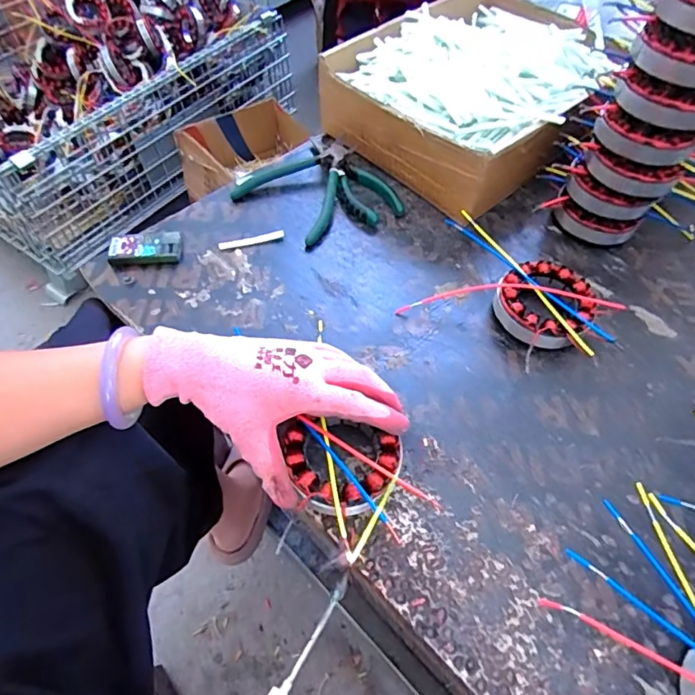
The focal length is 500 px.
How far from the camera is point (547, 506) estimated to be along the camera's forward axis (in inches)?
14.88

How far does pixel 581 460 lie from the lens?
40.0 cm

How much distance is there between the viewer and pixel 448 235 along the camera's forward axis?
53.7 centimetres

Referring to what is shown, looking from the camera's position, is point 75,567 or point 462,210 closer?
point 75,567

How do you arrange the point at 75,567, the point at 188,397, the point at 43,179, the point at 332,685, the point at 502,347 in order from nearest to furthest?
the point at 188,397, the point at 75,567, the point at 502,347, the point at 332,685, the point at 43,179

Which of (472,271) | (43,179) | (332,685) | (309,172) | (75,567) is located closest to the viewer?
(75,567)

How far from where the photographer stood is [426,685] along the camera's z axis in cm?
64.4

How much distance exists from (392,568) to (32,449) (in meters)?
0.26

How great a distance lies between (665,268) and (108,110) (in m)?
1.07

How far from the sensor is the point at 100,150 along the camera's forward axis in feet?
3.50

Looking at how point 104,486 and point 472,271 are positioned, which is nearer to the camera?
point 104,486

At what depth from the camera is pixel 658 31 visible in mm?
396

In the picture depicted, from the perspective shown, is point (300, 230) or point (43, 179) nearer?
point (300, 230)

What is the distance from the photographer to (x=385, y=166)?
572 millimetres

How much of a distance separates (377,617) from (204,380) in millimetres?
524

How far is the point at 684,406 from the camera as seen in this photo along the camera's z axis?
1.413 ft

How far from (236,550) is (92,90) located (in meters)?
1.01

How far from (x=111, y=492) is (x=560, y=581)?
32.5 cm

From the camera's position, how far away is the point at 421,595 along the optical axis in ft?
1.11

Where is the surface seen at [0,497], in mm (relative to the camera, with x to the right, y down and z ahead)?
(-231, 100, 335)

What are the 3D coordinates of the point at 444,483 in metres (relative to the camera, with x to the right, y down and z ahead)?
(0.074, 0.105, 0.387)

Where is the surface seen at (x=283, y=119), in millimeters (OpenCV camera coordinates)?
(-156, -552, 1215)

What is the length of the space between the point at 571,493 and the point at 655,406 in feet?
0.39
